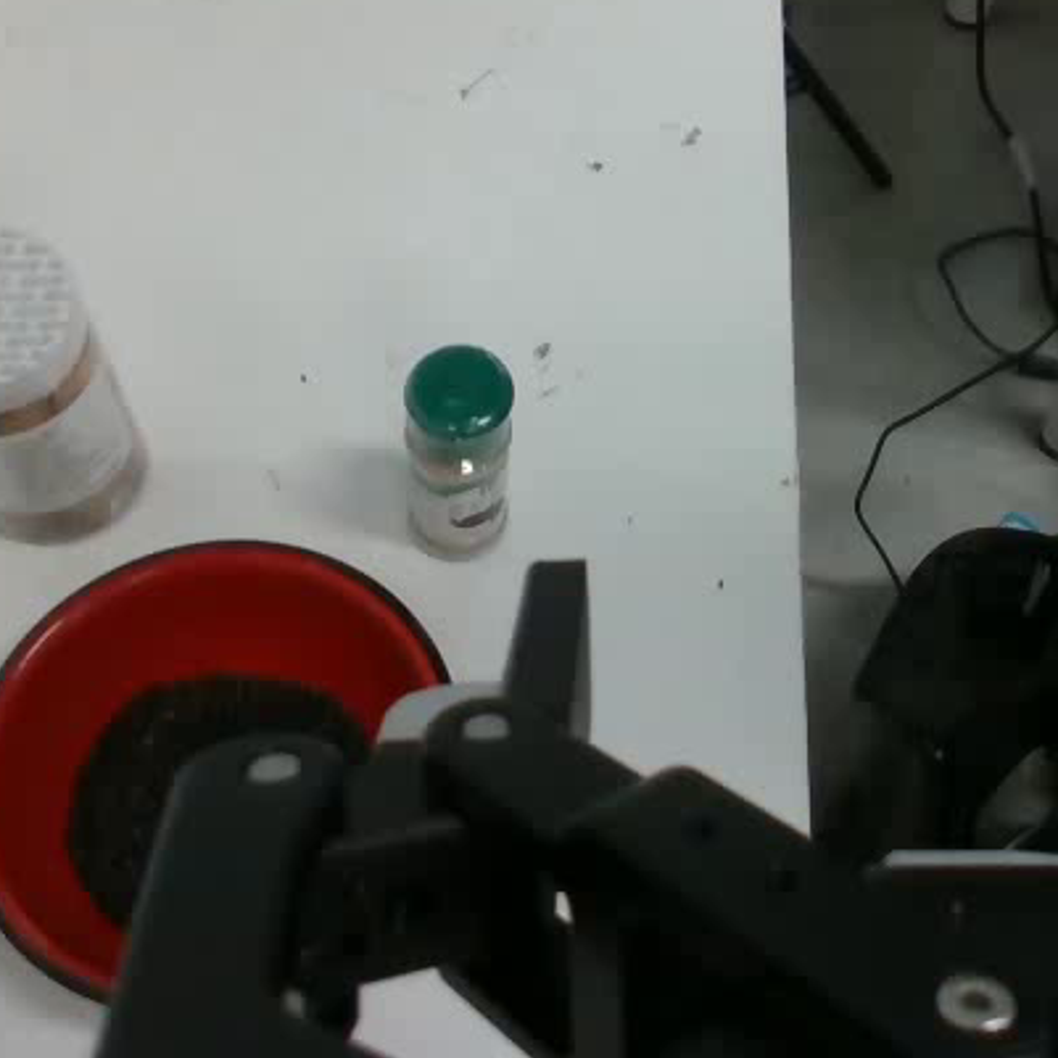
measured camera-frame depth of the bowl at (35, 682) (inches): 21
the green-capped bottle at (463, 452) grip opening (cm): 3
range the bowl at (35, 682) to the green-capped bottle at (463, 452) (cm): 16
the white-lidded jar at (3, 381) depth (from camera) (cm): 50
